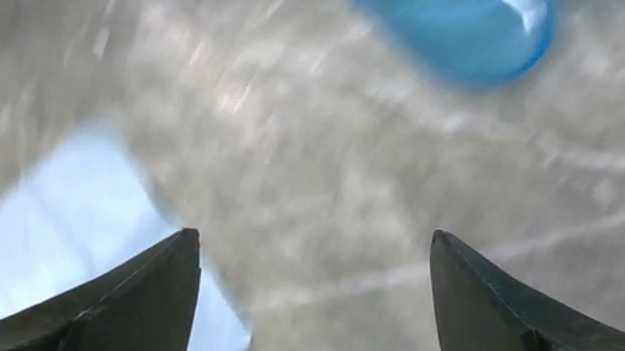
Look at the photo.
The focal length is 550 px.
[request] fingertips to the light-blue cloth at pixel [80, 215], forward component along the gripper's pointing direction only?
(1) 1.7 cm
(2) 3.7 cm
(3) 7.9 cm
[reply] (3)
[request] So is the light-blue cloth at pixel [80, 215] left of the fingers, or right of them?
(1) right
(2) left
[reply] (2)
